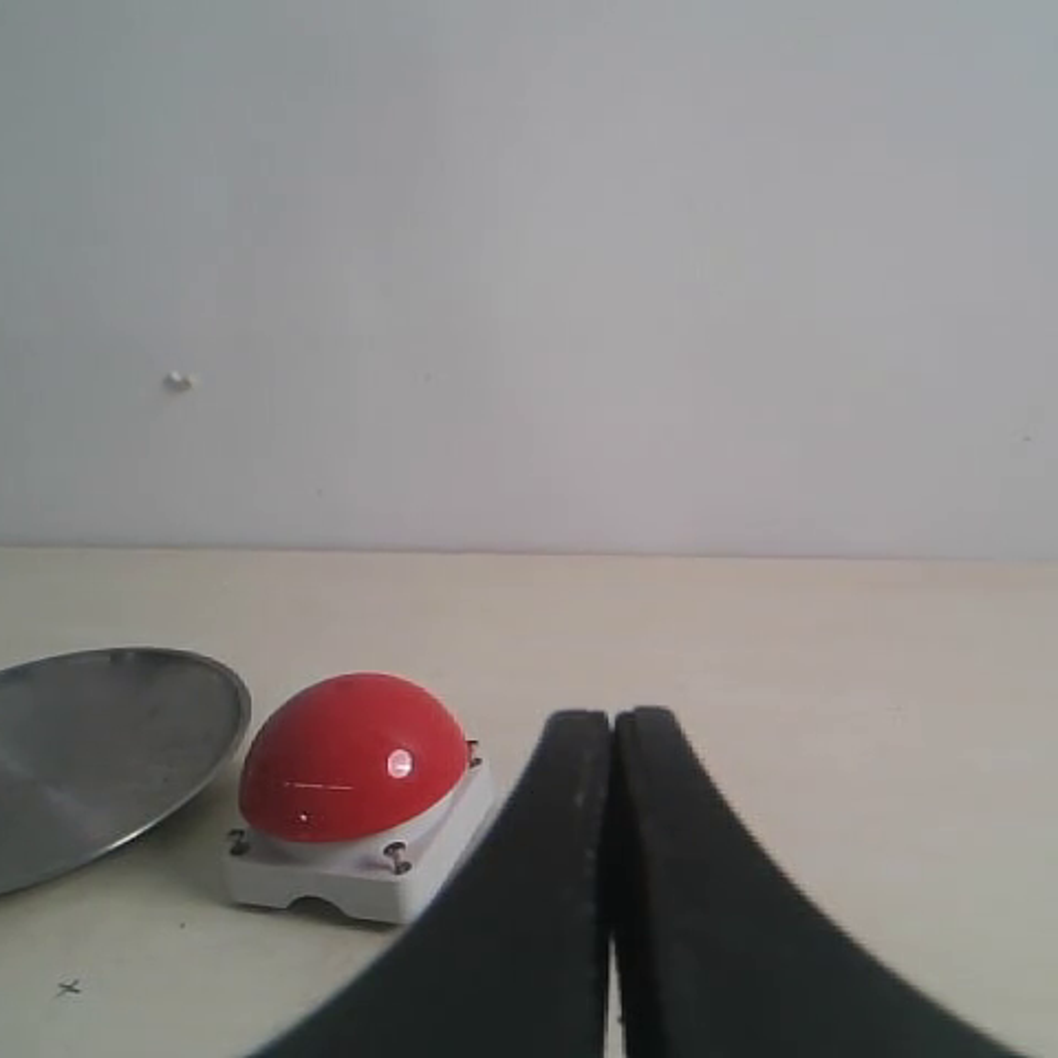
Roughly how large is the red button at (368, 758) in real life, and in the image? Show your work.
Physical size ≈ 8.7 cm
Edge pixels: (247, 758), (468, 758)
Size in the image = 468 - 247 = 221 px
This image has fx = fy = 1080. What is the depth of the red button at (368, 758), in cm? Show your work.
Distance = focal length * physical size / size in the image = 1080 * 8.7 / 221 = 42.5 cm
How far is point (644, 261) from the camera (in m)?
0.654
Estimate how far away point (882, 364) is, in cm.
65.3
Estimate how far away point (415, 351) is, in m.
0.703
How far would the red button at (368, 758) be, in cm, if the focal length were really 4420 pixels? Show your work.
Distance = focal length * physical size / size in the image = 4420 * 8.7 / 221 = 174.0 cm
